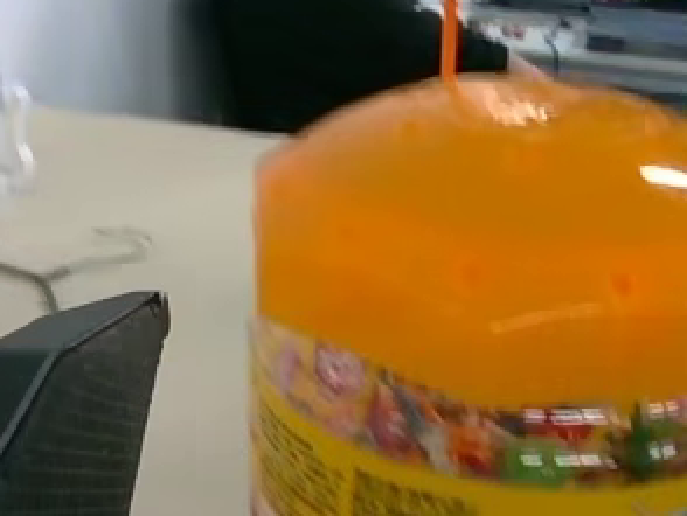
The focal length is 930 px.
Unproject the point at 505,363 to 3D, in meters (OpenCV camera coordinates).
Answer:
(0.028, 0.019, 0.160)

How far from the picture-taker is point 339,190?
0.187 metres

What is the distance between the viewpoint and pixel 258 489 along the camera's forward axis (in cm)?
22.5

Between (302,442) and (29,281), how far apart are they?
1.364 ft

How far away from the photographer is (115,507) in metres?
0.087

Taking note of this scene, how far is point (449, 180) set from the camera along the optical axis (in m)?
0.177

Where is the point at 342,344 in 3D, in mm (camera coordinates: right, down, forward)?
(0, 17, 177)

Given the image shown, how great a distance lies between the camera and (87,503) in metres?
0.079

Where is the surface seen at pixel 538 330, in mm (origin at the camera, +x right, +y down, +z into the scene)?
(34, 13, 158)

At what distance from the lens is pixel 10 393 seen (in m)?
0.072

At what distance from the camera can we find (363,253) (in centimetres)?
17.2

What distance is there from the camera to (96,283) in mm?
564

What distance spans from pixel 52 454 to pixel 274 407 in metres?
0.132

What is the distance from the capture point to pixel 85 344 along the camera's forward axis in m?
0.081
